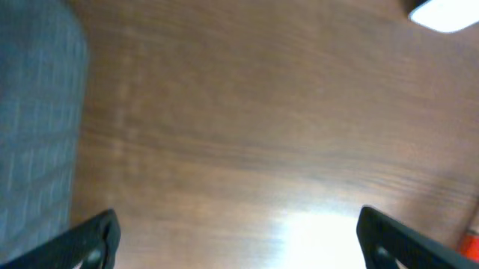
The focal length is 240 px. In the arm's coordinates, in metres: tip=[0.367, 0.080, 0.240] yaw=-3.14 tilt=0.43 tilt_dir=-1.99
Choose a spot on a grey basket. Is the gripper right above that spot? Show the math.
Grey basket: pixel (43, 54)
Going straight down, the gripper lands at: (206, 147)
Offset right in the image ~ -0.135 m
Offset up in the image ~ 0.089 m
Image right, in the arm's axes = (cos(yaw), sin(yaw)) = (cos(-3.14), sin(-3.14)) = (-1.000, -0.002)
Image up, in the arm's axes = (-sin(yaw), cos(yaw)) = (0.002, -1.000)
Move = offset right * image right + offset up * image up = -0.135 * (-1.000, -0.002) + 0.089 * (0.002, -1.000) = (0.135, -0.089) m
Goal = tip + move = (0.367, 0.080) + (0.135, -0.089) = (0.502, -0.009) m
Distance to move = sqrt(0.135**2 + (-0.089)**2) = 0.162 m
Lined up (within 0.02 m)? 0.162 >= 0.02, so no
